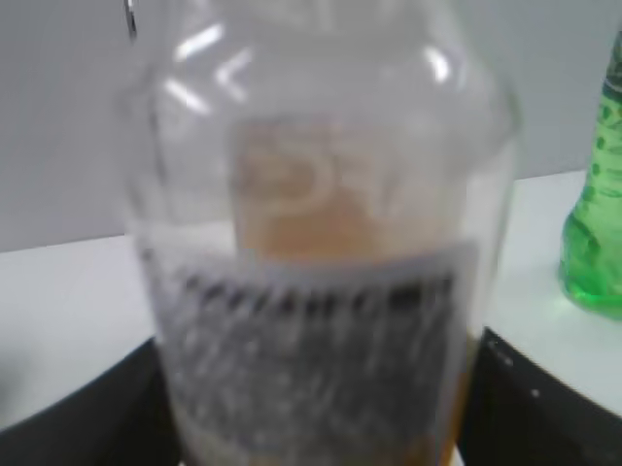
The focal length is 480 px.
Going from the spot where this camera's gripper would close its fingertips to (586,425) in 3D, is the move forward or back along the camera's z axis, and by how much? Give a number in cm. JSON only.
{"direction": "back", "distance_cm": 4.9}

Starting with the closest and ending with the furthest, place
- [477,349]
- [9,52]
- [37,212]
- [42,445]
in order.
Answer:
[42,445] < [477,349] < [9,52] < [37,212]

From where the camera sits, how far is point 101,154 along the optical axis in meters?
0.260

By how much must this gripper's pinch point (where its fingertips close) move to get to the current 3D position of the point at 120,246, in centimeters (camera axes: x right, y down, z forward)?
(-10.5, -1.7, 13.6)

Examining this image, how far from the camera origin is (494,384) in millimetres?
89

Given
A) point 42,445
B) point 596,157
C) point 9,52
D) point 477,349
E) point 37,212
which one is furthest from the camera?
point 37,212

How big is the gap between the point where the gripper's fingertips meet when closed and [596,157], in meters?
0.148

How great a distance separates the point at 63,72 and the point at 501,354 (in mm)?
236

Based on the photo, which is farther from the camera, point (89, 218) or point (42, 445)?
point (89, 218)

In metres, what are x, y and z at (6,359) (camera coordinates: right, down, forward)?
(-0.117, 0.054, 0.183)

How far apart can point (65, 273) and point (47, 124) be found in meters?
0.077

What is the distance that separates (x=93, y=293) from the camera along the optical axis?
0.219 metres

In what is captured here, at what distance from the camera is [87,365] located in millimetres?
180

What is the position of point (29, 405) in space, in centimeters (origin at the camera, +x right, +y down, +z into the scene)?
(-9.7, 6.4, 16.4)

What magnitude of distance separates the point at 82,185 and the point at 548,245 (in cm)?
25.4

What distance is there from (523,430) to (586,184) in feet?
0.516

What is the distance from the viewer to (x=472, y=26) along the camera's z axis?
28.4cm

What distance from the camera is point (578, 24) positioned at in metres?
0.284

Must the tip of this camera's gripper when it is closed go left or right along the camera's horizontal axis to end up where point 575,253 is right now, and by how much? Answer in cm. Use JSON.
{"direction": "right", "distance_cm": 11.1}

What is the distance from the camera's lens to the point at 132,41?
24.1cm

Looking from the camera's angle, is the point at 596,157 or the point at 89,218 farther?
the point at 89,218

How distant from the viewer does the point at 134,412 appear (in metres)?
0.078

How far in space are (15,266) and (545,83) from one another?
32.0 centimetres

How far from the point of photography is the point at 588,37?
0.286m

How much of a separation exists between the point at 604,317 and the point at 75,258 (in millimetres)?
249

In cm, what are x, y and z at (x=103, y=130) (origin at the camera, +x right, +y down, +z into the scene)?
(-11.1, -4.6, 25.4)

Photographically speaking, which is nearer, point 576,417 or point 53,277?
point 576,417
